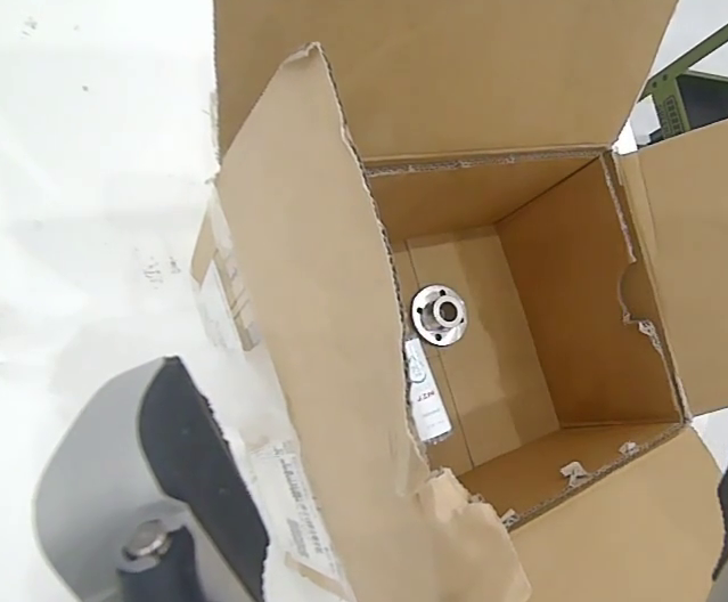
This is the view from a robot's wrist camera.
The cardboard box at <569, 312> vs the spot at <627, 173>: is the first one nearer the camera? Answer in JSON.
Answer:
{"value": false}
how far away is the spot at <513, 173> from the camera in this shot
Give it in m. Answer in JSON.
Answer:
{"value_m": 0.412}
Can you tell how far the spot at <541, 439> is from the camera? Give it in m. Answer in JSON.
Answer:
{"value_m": 0.501}
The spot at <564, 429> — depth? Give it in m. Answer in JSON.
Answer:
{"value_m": 0.509}
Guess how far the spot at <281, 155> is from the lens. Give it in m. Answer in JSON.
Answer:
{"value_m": 0.222}
